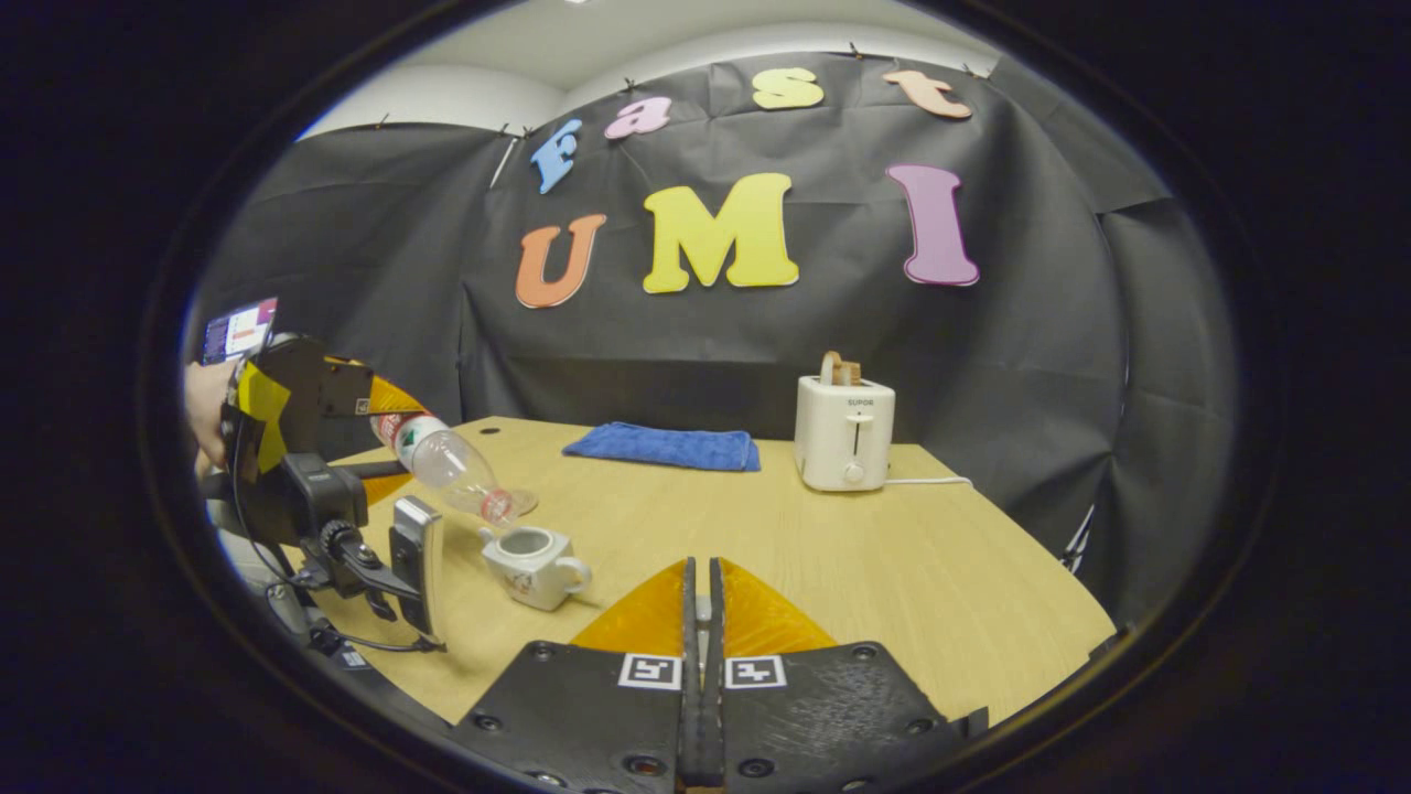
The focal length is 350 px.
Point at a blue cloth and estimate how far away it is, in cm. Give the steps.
Pixel: (624, 442)
Edge pixels: (579, 440), (758, 453)
Size in pixels = √((758 − 579)² + (453 − 440)²) = 179 px
True size ≈ 34.7 cm
Depth = focal length × true size ÷ size in pixels = 350 × 34.7 ÷ 179 = 67.8 cm
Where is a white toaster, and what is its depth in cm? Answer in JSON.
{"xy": [844, 409], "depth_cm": 42.7}
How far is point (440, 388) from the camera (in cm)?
91.8
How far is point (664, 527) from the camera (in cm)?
37.5
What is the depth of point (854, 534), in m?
0.341
